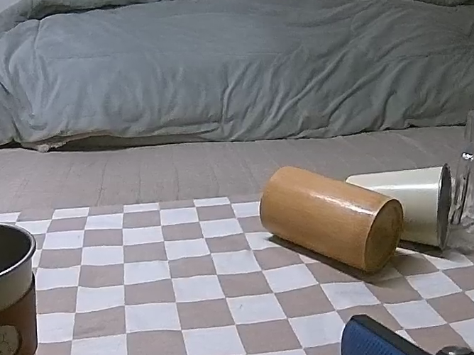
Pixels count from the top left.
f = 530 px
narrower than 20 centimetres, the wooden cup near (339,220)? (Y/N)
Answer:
Y
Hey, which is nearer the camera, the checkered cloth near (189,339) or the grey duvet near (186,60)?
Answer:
the checkered cloth
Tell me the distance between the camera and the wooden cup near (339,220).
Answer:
44.1 centimetres
